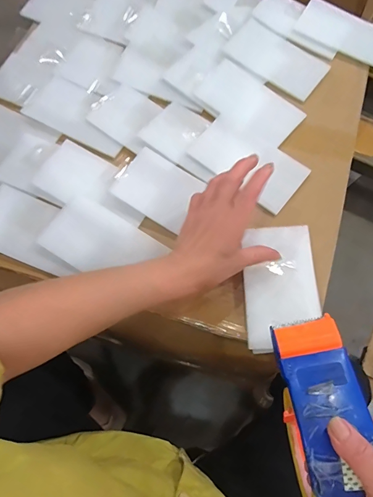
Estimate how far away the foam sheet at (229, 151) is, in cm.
45.8
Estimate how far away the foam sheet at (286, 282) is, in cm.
39.2
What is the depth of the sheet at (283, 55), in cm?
51.0
